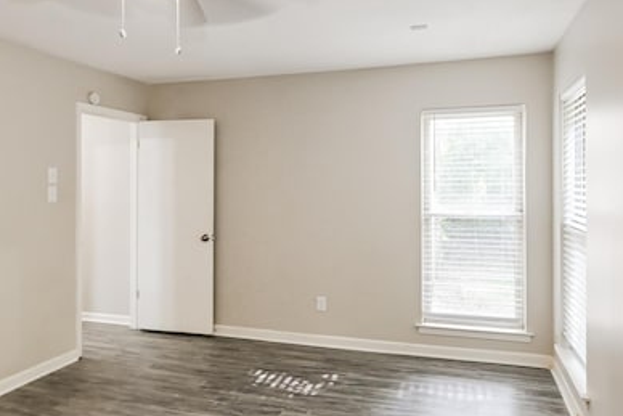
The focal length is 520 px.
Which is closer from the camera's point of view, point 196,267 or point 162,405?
point 162,405

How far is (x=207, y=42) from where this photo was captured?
383 cm

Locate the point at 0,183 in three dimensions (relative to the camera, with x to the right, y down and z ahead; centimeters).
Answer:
(-218, -17, 365)

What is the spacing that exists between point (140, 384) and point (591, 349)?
2988 millimetres

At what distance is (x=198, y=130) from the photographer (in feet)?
16.7

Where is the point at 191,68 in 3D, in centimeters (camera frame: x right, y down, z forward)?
(-106, -123, 466)

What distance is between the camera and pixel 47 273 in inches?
160

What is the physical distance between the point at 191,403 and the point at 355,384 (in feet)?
3.86

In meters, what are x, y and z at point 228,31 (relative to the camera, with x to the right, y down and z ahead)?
(-0.56, -1.18, 3.55)

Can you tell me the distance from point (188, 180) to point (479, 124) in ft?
8.96

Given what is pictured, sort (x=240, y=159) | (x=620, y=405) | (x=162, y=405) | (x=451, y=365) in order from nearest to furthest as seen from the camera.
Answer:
(x=620, y=405) → (x=162, y=405) → (x=451, y=365) → (x=240, y=159)

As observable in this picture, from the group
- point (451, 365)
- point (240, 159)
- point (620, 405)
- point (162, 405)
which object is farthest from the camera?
point (240, 159)

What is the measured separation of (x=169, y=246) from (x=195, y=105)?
1.43 meters

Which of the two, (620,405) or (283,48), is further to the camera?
(283,48)

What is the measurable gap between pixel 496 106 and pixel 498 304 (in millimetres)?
1620

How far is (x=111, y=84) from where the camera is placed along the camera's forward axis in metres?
4.84

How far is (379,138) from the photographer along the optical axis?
15.1 ft

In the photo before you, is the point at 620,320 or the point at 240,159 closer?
the point at 620,320

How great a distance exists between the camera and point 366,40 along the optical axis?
378 centimetres

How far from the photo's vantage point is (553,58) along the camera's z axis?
13.6ft

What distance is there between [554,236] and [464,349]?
1.17m

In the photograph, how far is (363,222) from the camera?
4.65m

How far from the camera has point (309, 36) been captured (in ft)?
12.0
